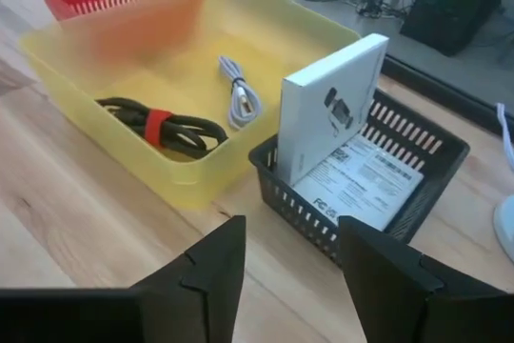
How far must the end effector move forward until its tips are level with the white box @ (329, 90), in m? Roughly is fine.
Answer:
0.12
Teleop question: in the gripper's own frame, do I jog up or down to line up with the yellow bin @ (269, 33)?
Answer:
up
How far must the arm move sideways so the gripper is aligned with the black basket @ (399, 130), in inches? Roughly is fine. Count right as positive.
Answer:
4
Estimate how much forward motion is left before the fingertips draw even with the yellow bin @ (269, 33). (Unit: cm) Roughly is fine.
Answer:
33
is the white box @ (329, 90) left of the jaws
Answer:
No.
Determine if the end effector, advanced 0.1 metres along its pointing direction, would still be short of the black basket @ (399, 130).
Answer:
Yes.
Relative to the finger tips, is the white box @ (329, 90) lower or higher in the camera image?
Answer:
Higher.
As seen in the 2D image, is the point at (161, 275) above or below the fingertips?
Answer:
Below.
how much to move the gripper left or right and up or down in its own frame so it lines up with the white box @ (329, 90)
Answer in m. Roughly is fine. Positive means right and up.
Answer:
0.03, 0.04
